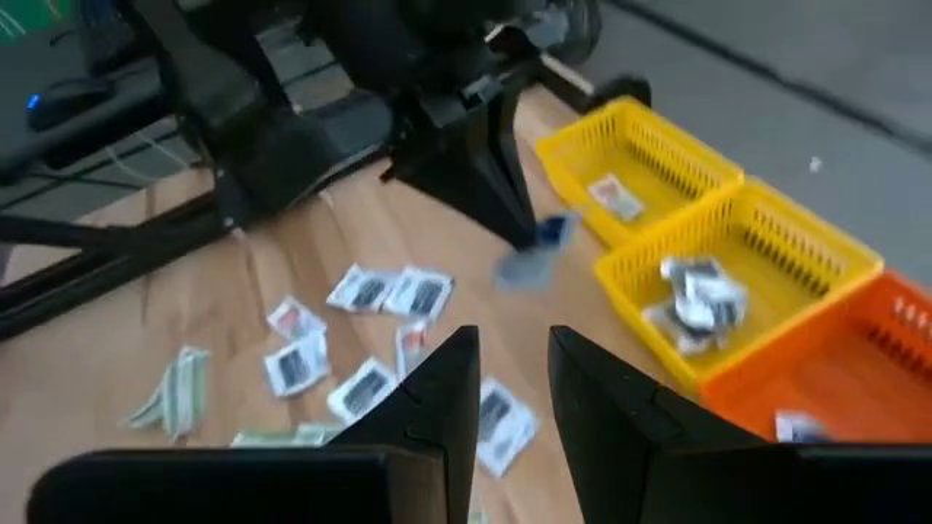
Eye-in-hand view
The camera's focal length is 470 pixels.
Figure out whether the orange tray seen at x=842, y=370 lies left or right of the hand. right
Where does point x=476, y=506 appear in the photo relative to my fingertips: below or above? below
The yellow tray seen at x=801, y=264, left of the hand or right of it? right
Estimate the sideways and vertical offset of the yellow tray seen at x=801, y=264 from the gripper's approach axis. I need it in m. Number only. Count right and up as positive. [0.235, -0.070]
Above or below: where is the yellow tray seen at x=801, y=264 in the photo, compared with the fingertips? above
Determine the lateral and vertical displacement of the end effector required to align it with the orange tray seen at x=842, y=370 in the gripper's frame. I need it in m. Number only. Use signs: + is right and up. [0.239, -0.126]
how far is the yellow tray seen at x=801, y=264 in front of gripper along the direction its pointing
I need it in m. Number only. 0.236
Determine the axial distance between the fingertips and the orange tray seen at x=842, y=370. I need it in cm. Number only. 17.8
